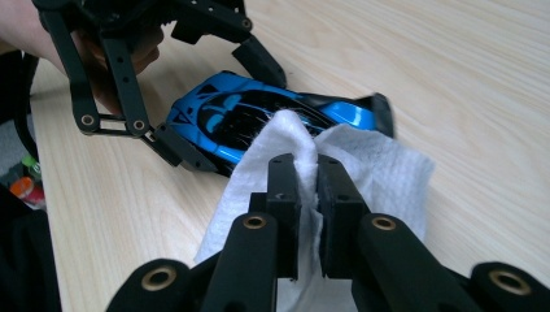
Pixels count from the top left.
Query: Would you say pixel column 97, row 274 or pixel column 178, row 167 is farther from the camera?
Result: pixel column 178, row 167
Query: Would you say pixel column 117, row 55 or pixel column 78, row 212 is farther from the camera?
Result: pixel column 78, row 212
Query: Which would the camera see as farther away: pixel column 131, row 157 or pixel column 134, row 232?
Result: pixel column 131, row 157
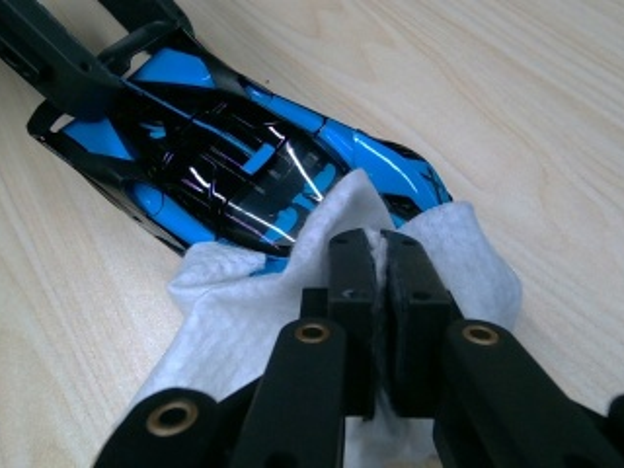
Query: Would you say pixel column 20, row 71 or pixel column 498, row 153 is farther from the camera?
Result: pixel column 498, row 153
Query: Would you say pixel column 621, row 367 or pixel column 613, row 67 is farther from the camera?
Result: pixel column 613, row 67
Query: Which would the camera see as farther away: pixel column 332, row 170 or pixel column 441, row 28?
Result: pixel column 441, row 28
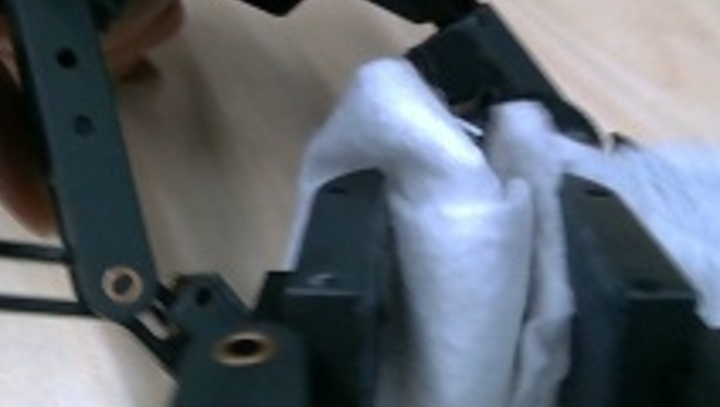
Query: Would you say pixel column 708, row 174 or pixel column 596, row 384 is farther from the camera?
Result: pixel column 708, row 174
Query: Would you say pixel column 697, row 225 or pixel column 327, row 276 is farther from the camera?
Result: pixel column 697, row 225
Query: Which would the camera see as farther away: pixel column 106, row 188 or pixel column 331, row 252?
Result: pixel column 106, row 188
